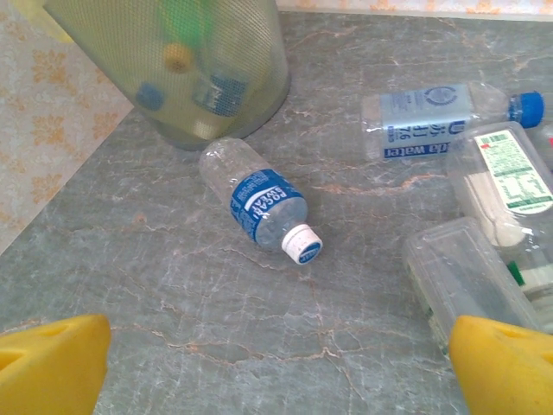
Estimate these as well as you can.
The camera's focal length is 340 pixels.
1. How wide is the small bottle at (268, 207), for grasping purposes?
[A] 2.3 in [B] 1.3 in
A
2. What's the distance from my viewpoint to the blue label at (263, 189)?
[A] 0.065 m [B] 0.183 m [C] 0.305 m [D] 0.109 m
C
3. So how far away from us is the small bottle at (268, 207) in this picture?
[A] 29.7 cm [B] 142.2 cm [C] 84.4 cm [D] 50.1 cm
A
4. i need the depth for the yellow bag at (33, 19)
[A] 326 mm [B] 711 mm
A
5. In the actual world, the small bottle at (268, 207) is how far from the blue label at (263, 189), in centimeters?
1.8 cm
